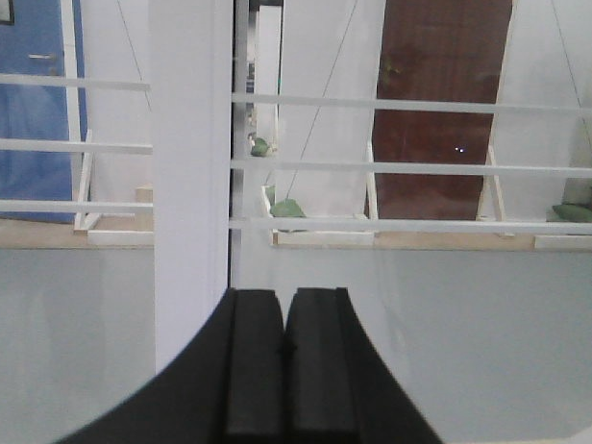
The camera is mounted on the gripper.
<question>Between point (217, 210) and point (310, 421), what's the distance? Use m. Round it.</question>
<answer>I get 0.43 meters.</answer>
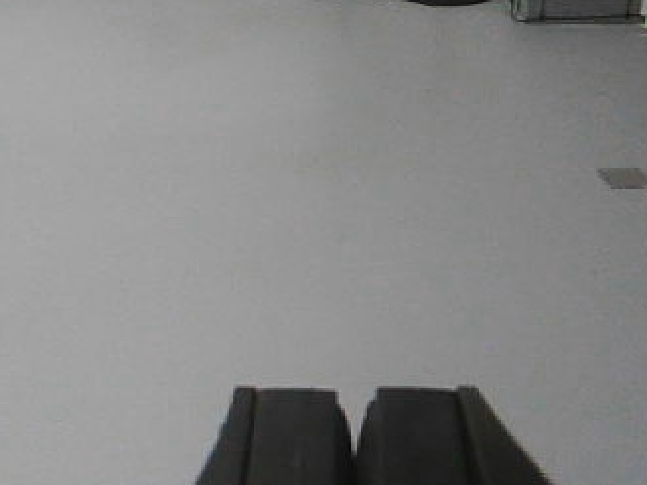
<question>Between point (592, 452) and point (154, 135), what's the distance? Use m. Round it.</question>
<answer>I get 1.48 meters.</answer>
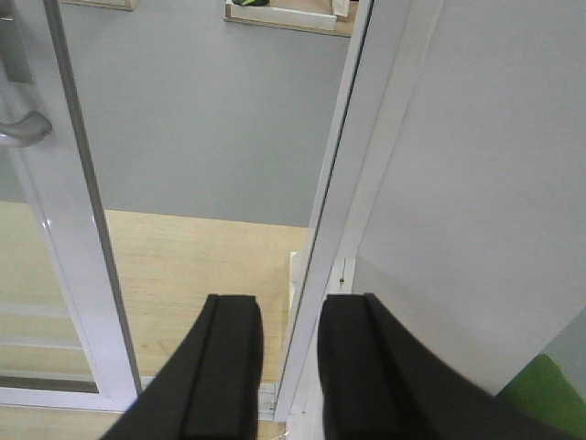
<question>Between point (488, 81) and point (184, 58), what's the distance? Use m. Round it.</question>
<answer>I get 2.02 meters.</answer>
